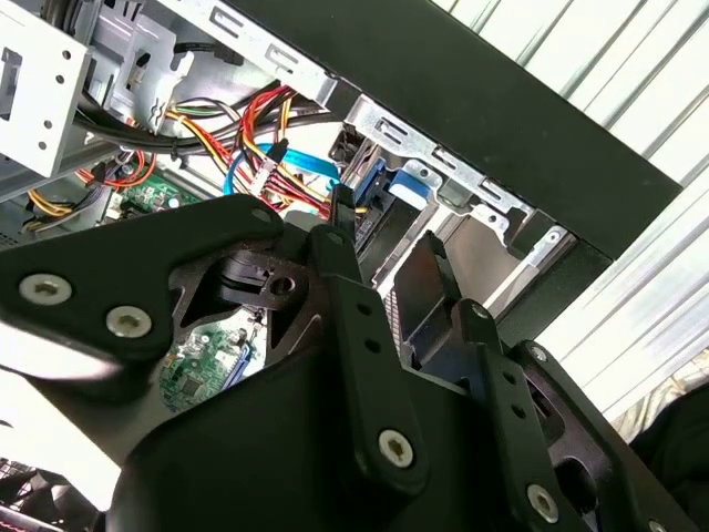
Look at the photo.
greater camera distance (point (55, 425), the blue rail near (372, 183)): The blue rail near (372, 183)
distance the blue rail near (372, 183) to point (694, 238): 31.0 cm
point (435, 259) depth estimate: 14.3 cm
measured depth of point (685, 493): 62.1 cm
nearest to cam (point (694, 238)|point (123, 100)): Point (123, 100)
